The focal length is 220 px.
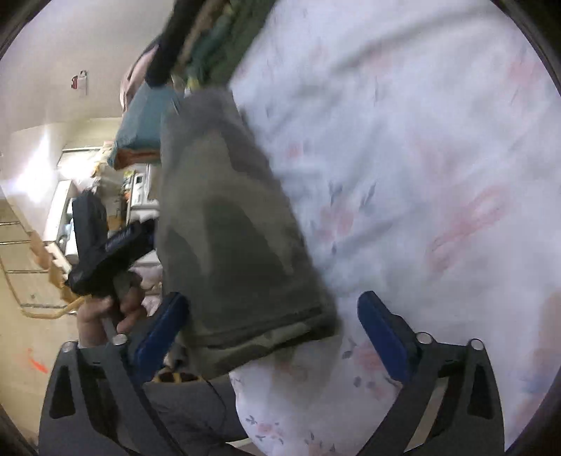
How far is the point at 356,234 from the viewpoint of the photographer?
0.391 ft

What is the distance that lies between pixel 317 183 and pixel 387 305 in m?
0.09

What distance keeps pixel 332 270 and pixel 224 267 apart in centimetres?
6.7

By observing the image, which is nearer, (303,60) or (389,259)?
(389,259)

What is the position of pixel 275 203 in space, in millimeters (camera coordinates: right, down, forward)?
(2, -21, 155)

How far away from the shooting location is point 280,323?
4.39 inches

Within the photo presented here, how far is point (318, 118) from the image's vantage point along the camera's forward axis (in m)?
0.14

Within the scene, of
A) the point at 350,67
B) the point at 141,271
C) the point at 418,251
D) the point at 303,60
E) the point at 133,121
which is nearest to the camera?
the point at 418,251

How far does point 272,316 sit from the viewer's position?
0.368 ft

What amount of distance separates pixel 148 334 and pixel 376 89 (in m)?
0.18

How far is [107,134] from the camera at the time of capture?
2377 mm

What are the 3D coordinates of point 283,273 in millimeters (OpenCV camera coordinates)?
(7, 24, 128)

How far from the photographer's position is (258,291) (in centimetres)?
11.7

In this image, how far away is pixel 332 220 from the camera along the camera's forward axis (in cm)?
13.5

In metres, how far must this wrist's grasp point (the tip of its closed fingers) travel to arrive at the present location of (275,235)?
0.04

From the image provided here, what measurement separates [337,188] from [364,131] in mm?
41

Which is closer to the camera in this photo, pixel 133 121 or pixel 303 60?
pixel 303 60

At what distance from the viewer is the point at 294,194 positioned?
0.17 meters

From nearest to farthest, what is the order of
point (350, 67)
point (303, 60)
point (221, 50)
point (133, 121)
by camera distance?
point (350, 67) < point (303, 60) < point (221, 50) < point (133, 121)

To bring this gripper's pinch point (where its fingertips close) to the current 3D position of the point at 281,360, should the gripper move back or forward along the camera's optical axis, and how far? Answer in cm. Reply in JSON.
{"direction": "forward", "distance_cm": 3.7}

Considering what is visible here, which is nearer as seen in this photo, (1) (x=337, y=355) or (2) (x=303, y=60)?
(1) (x=337, y=355)

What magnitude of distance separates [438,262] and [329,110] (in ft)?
0.40

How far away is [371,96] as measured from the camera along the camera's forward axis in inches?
4.07

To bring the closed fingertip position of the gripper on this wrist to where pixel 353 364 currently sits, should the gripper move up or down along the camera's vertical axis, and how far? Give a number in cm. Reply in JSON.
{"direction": "down", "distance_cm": 4.4}

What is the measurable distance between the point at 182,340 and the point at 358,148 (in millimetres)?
157

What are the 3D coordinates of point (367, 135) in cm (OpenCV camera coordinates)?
(5.7, -5.8, 11.0)

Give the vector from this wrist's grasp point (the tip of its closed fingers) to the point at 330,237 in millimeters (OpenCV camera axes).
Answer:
(37, -34, 8)
